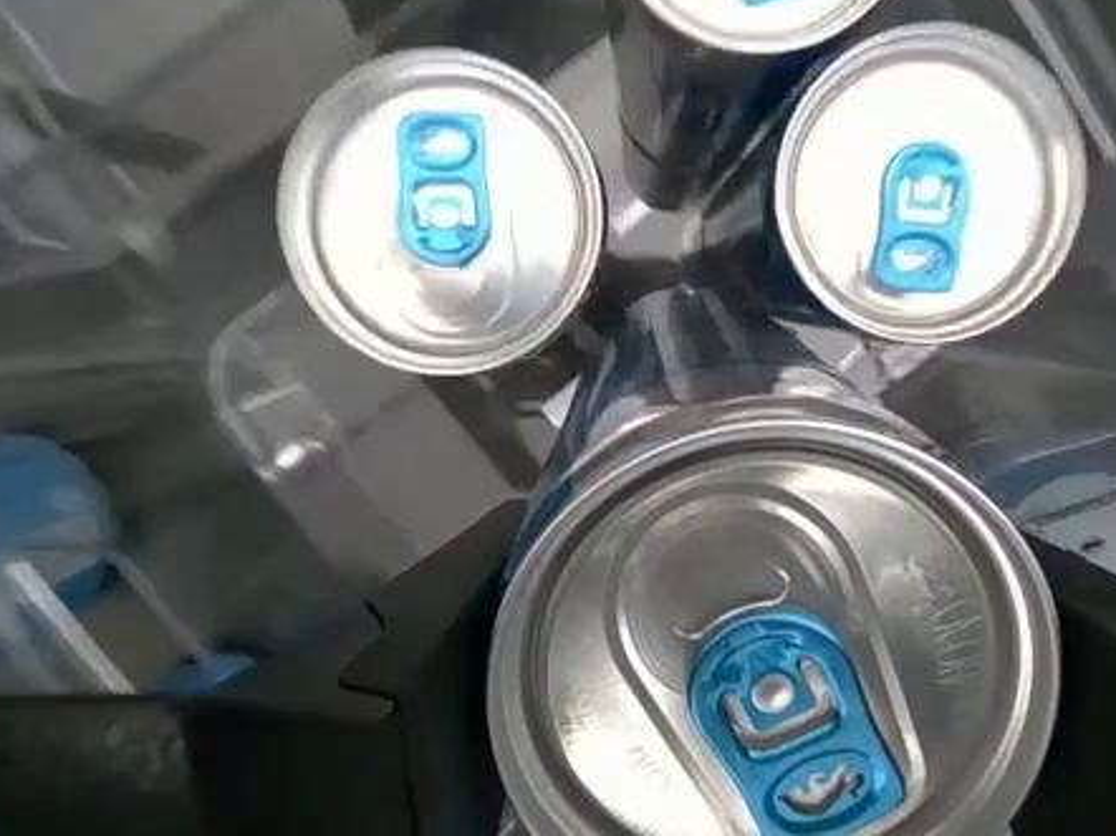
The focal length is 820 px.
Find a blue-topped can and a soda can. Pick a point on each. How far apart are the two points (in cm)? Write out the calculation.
Blue-topped can: pixel (932, 155), depth ≈ 13.5 cm
Soda can: pixel (440, 178), depth ≈ 13.4 cm
Offset in the image plane ≈ 8.1 cm
Depth offset = 13.5 − 13.4 = 0.1 cm
Total distance = √(offset in the image plane² + depth offset²) = √(8.1² + 0.1²) = 8.1 cm
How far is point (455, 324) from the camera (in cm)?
13.7
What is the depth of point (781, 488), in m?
0.073
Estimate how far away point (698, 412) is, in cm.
7.4
